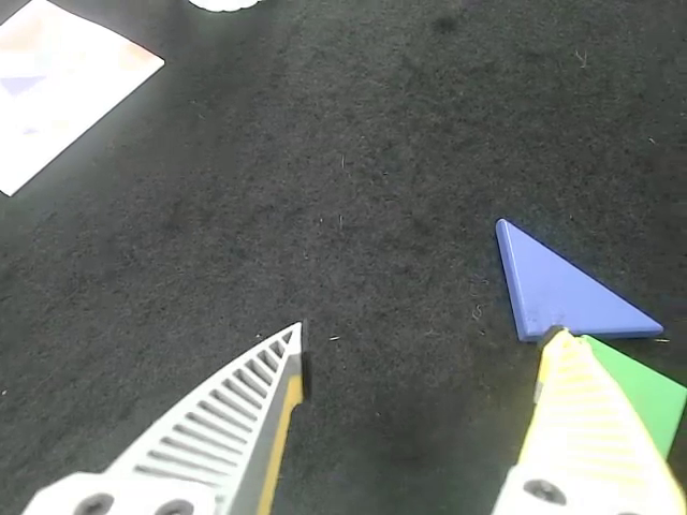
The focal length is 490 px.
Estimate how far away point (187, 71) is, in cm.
23.6
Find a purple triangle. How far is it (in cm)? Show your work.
Pixel: (558, 290)
Edges: (535, 341), (583, 271)
Span in pixels = √((583 − 535)² + (341 − 271)²) = 85 px
True span ≈ 3.1 cm
Depth = focal length × true span ÷ span in pixels = 490 × 3.1 ÷ 85 = 17.9 cm
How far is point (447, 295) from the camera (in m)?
0.180
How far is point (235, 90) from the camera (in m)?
0.230
